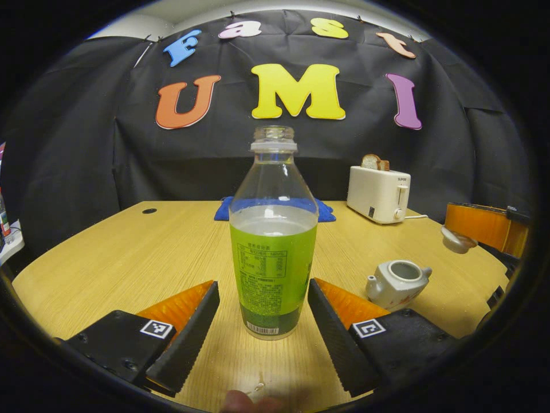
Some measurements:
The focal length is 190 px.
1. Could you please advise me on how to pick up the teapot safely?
Please grip it gently but securely and keep it level, as it may be breakable.
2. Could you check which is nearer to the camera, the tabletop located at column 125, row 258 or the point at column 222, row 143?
The tabletop located at column 125, row 258.
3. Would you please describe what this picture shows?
A clear bottle with a green label stands between two gripper jaws on a wooden table, with a teapot, a toaster holding bread and a blue cloth nearby, and colourful letters on a black curtain behind.
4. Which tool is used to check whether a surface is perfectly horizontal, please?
A spirit level.
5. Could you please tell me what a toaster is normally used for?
It is normally used for browning slices of bread with heat.
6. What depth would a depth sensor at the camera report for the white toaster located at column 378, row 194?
41 cm.
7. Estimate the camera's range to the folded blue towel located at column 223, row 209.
49 cm.
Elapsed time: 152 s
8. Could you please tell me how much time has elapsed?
The elapsed time is 152 seconds.
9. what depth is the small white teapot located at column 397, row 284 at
12 cm.
